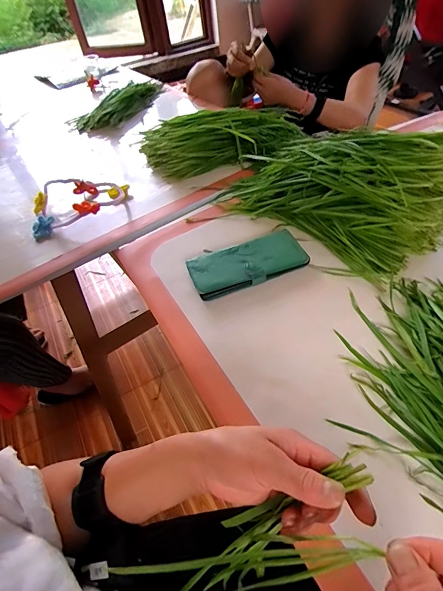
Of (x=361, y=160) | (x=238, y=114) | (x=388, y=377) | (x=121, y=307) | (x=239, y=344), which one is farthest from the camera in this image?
(x=121, y=307)

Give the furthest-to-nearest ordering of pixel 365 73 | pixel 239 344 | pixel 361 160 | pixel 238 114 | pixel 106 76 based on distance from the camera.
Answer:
pixel 106 76 → pixel 365 73 → pixel 238 114 → pixel 361 160 → pixel 239 344

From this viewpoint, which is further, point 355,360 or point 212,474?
point 355,360

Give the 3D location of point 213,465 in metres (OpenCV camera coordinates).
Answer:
(-0.006, 0.132, 0.278)

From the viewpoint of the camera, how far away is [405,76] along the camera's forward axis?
7.366ft

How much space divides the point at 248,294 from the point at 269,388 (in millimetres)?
134

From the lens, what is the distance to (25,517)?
0.968 feet

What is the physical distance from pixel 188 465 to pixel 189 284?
0.866ft

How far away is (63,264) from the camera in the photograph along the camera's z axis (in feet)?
1.87

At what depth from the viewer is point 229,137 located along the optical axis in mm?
705

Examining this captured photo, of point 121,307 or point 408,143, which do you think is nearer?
point 408,143

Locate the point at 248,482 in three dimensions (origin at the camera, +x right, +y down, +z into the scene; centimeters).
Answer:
(2.0, 13.8, 26.7)

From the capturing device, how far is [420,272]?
1.543 feet

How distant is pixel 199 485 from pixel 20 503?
0.495ft

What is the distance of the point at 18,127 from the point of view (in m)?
0.97

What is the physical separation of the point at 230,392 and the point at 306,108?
815 mm

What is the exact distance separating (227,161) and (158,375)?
784 mm

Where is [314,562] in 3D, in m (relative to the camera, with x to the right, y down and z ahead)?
(0.063, 0.180, 0.242)

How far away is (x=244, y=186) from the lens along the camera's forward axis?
64.8 centimetres

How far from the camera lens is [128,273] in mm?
563

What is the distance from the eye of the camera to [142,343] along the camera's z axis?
4.158ft

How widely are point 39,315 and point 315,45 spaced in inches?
57.99

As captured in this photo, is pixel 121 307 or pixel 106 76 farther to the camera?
pixel 121 307
